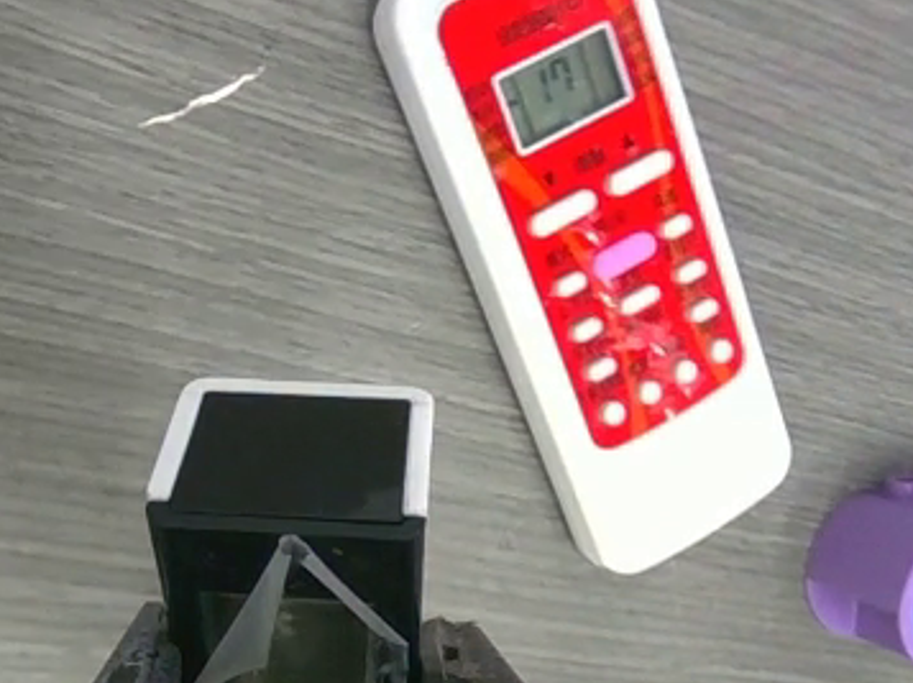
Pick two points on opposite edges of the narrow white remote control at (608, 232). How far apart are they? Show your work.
Real span ~ 5.5 cm
Endpoints: (475, 285), (713, 191)
Span in pixels = sqrt((713 - 475)**2 + (285 - 191)**2) = 256 px
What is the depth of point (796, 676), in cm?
29.0
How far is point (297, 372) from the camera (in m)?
0.23
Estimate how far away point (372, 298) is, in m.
0.23
